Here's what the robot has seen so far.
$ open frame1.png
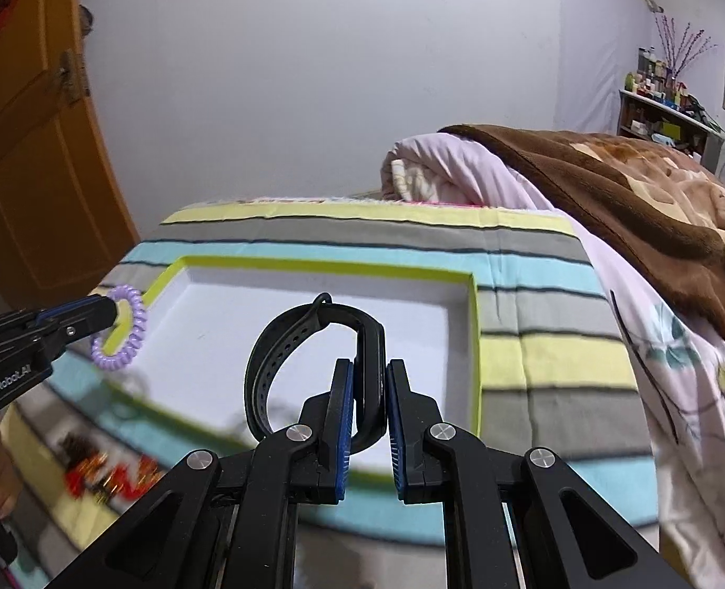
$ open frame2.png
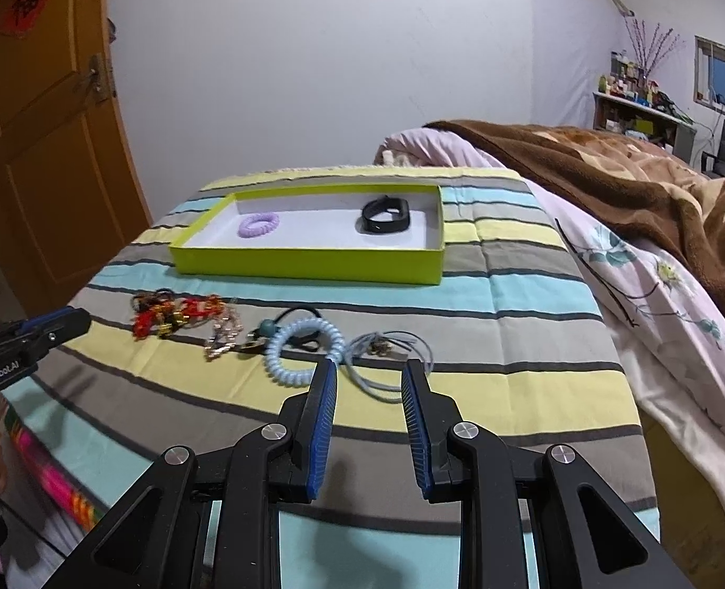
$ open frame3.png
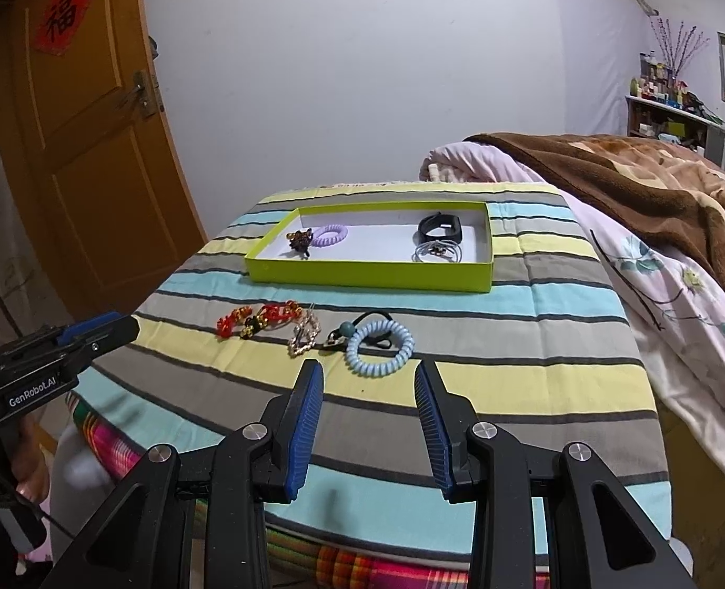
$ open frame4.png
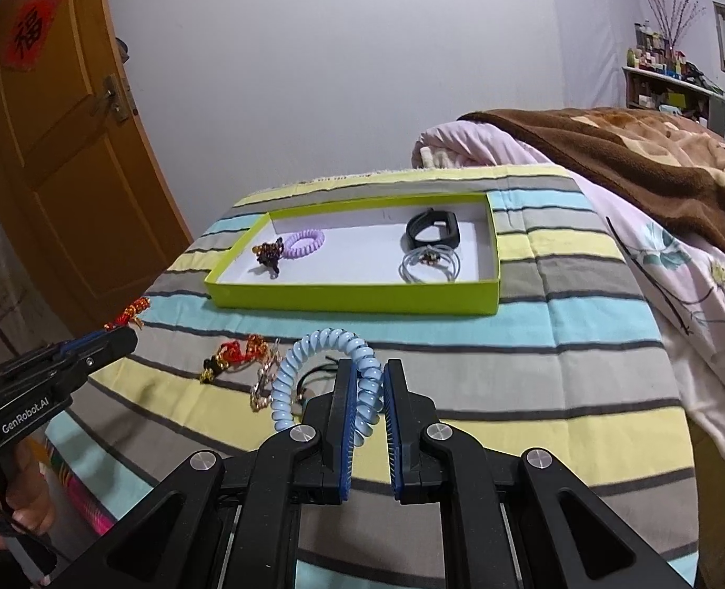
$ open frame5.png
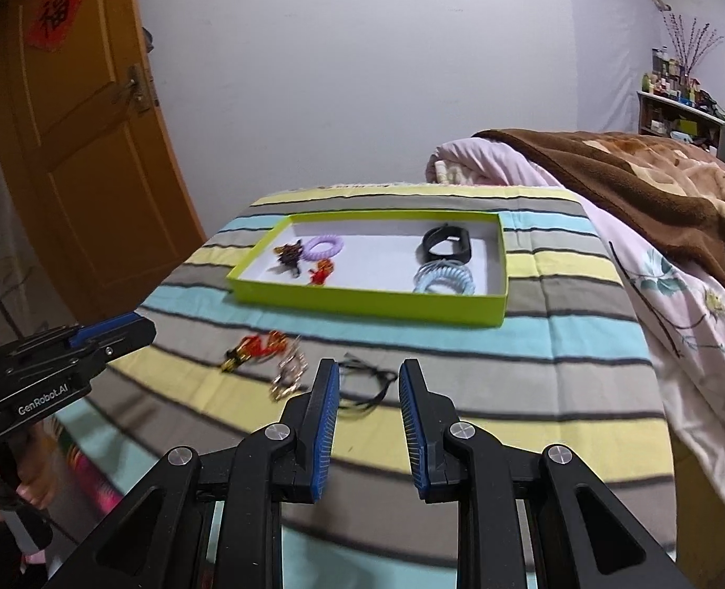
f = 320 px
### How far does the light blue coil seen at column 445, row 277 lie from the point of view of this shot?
~12 inches

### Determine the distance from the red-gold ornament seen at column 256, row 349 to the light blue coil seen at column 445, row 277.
~8 inches

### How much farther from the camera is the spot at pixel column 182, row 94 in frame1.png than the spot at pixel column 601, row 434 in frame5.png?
29 inches

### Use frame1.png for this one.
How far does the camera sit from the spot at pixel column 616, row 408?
~6 inches

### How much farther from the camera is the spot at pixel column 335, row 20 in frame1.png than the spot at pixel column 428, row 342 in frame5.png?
24 inches

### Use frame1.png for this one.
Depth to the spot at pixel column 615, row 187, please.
~17 inches

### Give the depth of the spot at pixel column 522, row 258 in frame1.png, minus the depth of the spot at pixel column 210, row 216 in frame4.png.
-43 inches

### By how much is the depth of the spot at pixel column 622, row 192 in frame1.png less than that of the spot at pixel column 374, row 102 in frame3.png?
34 inches

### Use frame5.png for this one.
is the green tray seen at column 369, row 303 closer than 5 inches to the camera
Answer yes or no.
no

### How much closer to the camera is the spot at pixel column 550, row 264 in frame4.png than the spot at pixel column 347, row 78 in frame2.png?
36 inches

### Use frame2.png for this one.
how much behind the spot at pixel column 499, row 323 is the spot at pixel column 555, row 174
~13 inches

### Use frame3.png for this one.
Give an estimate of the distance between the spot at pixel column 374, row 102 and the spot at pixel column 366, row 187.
~37 inches

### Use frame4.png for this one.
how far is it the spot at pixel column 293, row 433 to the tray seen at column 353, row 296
~7 inches

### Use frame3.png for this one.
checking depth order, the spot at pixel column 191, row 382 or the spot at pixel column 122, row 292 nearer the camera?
the spot at pixel column 191, row 382

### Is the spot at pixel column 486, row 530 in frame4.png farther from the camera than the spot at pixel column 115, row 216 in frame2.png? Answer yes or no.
no

